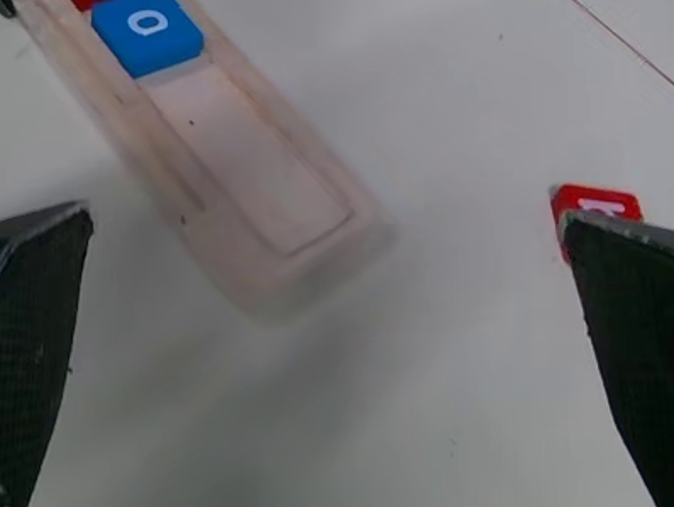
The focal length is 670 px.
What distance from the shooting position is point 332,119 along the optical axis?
0.244 m

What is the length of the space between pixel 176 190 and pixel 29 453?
0.466 ft

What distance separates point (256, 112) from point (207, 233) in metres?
0.052

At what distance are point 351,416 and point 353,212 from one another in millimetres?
67

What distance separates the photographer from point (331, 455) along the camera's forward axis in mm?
193

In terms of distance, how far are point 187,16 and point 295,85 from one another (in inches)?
1.86

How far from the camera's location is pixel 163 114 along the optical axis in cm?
21.9

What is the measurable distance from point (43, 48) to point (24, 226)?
0.172 m

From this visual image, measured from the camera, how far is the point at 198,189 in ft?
0.692

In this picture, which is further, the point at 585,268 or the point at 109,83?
the point at 109,83

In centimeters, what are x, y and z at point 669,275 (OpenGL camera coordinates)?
(3.7, -0.2, -8.0)

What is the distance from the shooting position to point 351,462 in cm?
19.3

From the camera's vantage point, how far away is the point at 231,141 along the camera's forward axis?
222mm

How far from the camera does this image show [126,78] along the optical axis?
0.220 metres

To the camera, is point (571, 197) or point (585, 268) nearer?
point (585, 268)

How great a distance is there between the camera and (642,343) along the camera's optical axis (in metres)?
0.085

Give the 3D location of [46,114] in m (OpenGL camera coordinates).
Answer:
(-0.097, 0.046, -0.211)

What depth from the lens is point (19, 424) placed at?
0.238 feet

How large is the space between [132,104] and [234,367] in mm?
95

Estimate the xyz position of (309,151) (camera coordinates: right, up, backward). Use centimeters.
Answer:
(-1.0, 3.6, -23.2)
